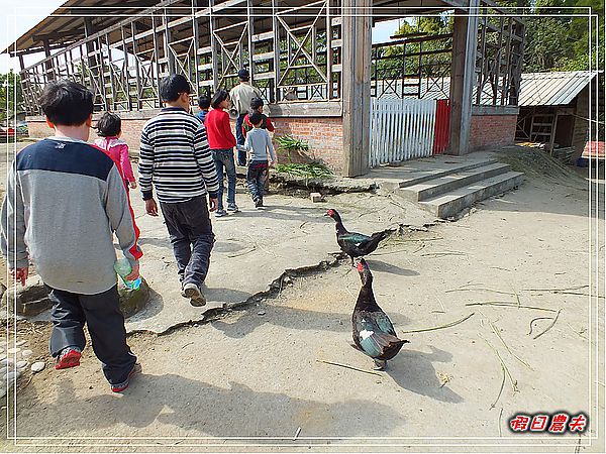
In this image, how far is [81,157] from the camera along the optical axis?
2.13 m

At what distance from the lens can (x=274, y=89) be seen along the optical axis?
9.07 metres

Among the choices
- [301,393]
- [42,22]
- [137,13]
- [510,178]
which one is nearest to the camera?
[301,393]

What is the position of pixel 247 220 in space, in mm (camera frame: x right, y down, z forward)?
(-819, -98, 6004)

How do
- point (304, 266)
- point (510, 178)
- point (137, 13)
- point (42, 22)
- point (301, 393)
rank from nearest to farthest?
point (301, 393) → point (304, 266) → point (510, 178) → point (137, 13) → point (42, 22)

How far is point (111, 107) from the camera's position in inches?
593

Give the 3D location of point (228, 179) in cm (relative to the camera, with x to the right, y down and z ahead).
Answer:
(-116, -75, 629)

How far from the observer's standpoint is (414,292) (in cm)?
393

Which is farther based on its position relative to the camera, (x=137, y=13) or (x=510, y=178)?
(x=137, y=13)

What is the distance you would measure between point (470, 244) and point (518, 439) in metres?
3.42

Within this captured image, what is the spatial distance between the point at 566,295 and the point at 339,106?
16.5ft

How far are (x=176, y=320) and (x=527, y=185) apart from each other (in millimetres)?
9067

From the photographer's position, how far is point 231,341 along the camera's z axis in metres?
3.09

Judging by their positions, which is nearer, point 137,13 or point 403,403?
point 403,403

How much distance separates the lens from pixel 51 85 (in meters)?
2.21

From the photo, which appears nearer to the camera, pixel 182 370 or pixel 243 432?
pixel 243 432

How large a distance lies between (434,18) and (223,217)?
94.4 ft

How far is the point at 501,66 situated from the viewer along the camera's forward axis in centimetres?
1237

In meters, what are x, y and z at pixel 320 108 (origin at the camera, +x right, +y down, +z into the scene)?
(0.35, -2.32, 7.89)

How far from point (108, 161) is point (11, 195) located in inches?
21.1

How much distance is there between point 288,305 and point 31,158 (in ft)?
7.50

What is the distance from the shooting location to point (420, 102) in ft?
30.5

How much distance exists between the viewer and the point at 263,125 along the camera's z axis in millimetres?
6652
